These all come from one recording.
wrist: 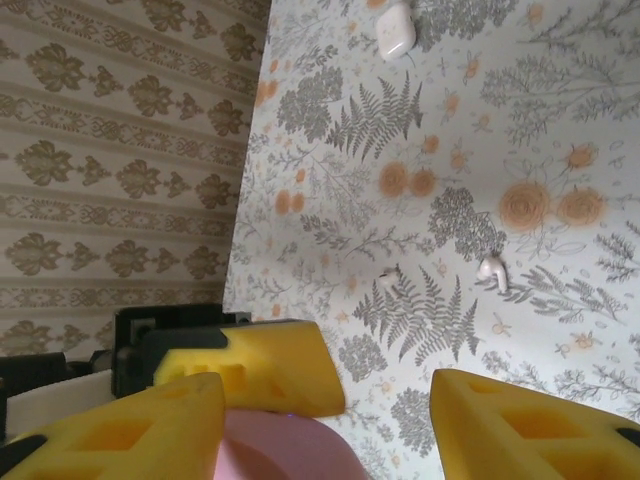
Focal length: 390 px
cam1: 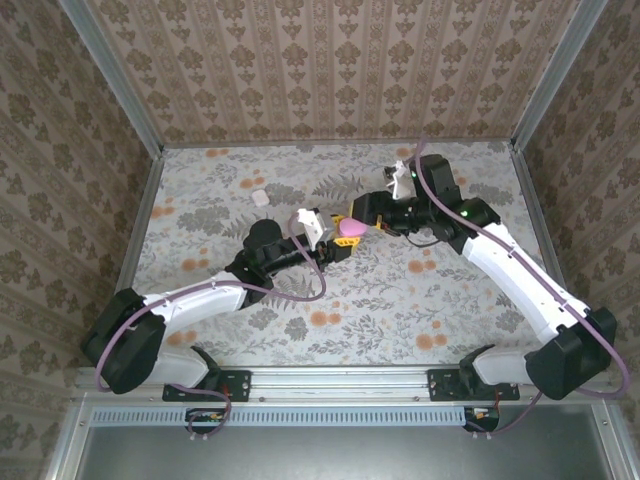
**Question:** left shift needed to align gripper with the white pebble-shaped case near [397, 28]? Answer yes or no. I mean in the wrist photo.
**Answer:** No

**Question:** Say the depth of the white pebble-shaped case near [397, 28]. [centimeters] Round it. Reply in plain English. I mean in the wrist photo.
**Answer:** About 42 cm from the camera.

